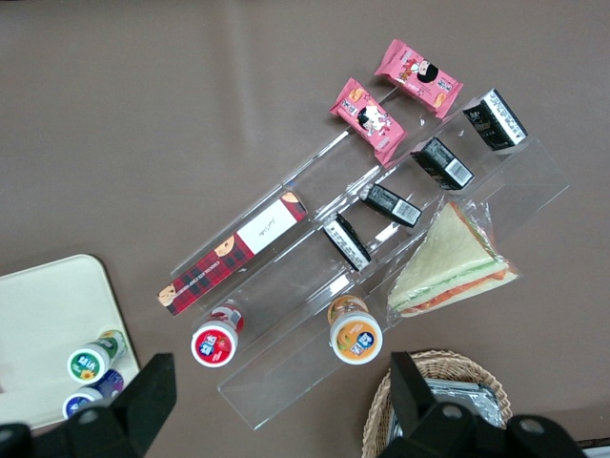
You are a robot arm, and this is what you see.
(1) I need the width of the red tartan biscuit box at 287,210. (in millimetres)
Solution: Roughly 39 mm.
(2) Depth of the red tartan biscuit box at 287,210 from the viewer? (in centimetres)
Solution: Roughly 49.6 cm.
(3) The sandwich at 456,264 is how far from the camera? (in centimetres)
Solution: Roughly 38.4 cm.
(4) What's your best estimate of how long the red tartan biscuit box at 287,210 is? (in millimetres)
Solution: Roughly 236 mm.
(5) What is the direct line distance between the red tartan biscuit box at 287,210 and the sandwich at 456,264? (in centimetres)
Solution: Roughly 22.4 cm.
